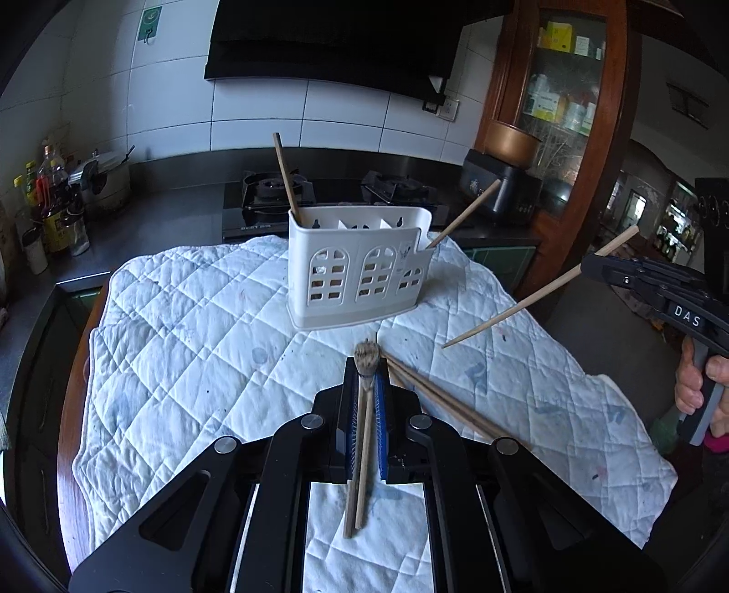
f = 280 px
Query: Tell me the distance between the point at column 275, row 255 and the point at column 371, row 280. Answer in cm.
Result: 22.2 cm
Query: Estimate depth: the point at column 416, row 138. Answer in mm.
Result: 1068 mm
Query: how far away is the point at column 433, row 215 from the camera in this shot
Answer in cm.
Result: 85.6 cm
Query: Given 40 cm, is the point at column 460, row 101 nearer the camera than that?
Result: no
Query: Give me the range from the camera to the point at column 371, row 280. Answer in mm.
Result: 348 mm
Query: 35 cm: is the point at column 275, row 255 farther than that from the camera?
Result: yes
